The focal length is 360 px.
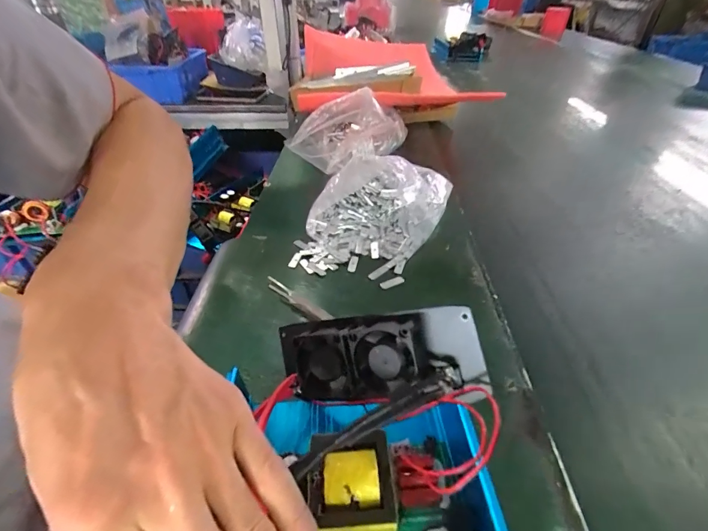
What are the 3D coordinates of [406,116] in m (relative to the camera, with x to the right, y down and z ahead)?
(0.112, -0.314, 0.759)

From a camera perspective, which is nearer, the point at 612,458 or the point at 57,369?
the point at 57,369

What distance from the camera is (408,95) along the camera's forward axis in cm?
57.2

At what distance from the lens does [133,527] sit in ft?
0.387

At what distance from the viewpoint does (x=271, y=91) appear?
954mm

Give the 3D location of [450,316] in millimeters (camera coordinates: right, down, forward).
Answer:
(55, 29, 204)

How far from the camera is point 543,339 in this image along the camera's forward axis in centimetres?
125.5

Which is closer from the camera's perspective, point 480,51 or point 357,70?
point 357,70

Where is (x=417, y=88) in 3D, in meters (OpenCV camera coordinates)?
(0.103, -0.285, 0.579)

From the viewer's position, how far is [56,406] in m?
0.130

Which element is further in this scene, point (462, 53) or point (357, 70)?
point (462, 53)

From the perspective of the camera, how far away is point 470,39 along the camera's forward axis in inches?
51.10

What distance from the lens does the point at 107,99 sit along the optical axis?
24.6 centimetres

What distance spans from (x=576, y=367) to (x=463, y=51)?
1.281 m

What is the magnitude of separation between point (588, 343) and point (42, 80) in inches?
59.61

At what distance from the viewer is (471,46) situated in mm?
1316

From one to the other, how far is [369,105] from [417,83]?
0.355 ft

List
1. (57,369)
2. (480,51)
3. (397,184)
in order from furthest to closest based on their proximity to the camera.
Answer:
(480,51) > (397,184) > (57,369)

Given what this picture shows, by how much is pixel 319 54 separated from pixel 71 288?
3.434ft

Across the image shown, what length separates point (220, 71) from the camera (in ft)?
3.194

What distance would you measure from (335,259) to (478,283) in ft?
0.509

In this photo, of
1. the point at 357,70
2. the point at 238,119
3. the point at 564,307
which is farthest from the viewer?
the point at 564,307

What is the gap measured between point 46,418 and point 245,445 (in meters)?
0.071
